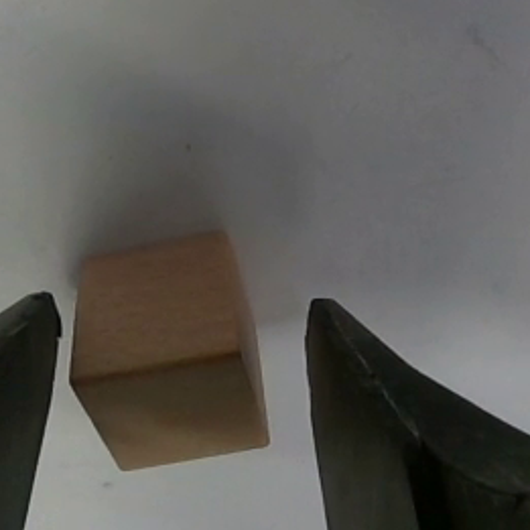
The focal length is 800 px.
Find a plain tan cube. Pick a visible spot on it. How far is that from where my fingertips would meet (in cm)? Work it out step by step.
Where the fingertips would meet: at (178, 316), depth ≈ 14.9 cm
Plain tan cube: at (165, 382), depth ≈ 13.5 cm
Forward = object depth - fingertip depth = 13.5 - 14.9 = -1.4 cm
Right of the fingertips ≈ -0.2 cm
Down from the fingertips ≈ 0.9 cm
Total distance = √(forward² + right² + down²) = √((-1.4)² + (-0.2)² + 0.9²) = 1.7 cm
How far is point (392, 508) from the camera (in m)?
0.077
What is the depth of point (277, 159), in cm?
14.2
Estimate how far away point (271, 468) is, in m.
0.212
